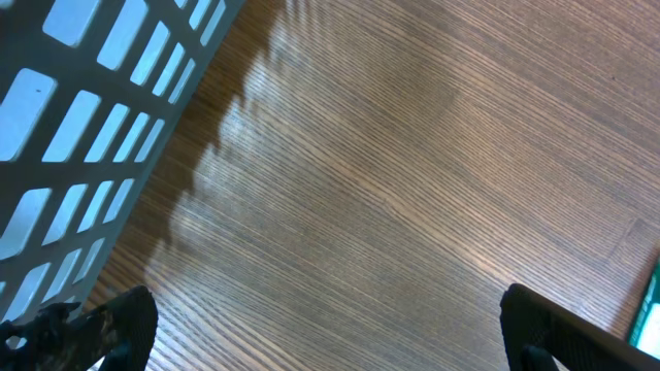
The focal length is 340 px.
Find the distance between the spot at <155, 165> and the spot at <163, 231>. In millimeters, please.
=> roughly 46 millimeters
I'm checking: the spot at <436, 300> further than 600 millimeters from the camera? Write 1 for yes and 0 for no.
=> 0
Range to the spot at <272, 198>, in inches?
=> roughly 9.2 inches
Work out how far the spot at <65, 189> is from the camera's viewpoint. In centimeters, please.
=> roughly 14.8 centimeters
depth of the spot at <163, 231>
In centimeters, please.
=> roughly 23.2 centimeters
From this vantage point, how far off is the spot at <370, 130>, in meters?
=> roughly 0.237 meters
